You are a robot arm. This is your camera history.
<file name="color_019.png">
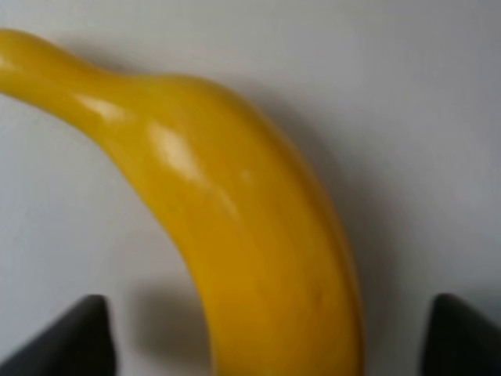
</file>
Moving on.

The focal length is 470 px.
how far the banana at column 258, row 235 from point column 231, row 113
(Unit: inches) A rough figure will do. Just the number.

1

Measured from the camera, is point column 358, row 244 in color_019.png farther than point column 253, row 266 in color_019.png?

yes

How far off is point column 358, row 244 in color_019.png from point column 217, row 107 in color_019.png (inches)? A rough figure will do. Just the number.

2

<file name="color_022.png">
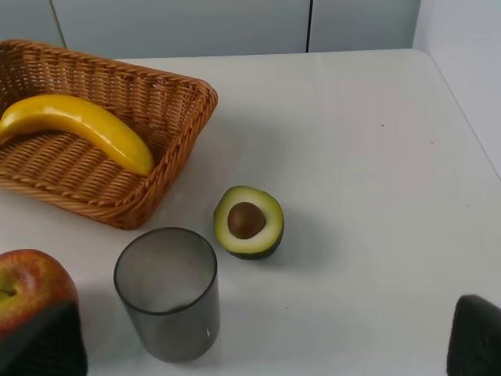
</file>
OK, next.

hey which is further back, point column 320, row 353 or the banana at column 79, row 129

banana at column 79, row 129

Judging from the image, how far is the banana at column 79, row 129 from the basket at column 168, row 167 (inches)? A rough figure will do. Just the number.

5

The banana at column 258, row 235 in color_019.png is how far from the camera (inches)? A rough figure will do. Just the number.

4

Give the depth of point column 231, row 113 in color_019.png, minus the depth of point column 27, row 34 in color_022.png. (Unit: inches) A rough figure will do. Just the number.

-28

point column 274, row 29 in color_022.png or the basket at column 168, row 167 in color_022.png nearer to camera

basket at column 168, row 167 in color_022.png

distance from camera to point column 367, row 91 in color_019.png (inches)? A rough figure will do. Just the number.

5

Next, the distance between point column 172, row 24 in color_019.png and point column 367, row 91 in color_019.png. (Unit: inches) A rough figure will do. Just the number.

2

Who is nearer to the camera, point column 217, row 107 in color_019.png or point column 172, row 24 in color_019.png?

point column 217, row 107 in color_019.png

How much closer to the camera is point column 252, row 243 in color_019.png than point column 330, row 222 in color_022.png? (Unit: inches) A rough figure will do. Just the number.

15

